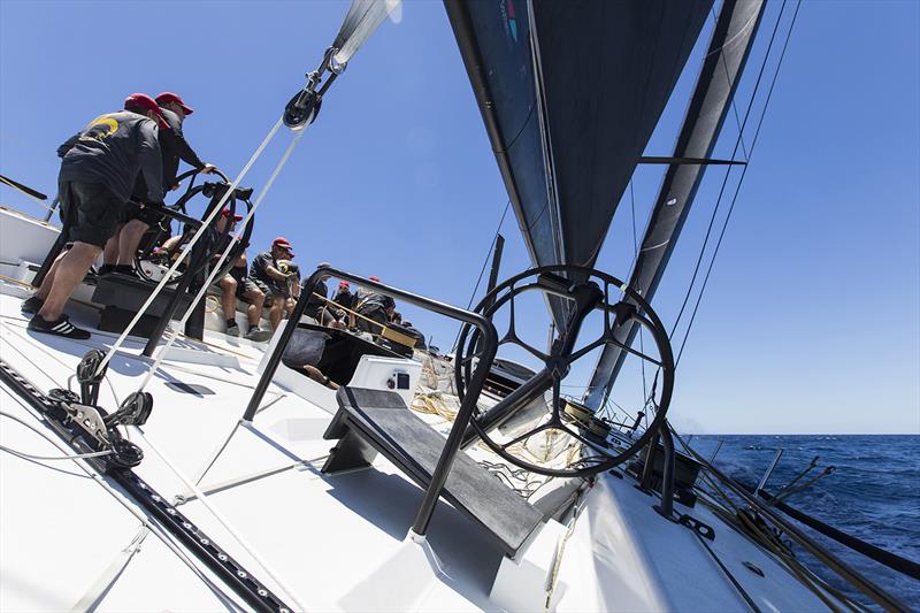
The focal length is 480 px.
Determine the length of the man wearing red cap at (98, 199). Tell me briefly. My estimate is 1.65m.
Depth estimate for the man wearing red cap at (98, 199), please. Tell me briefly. Around 3.09m.
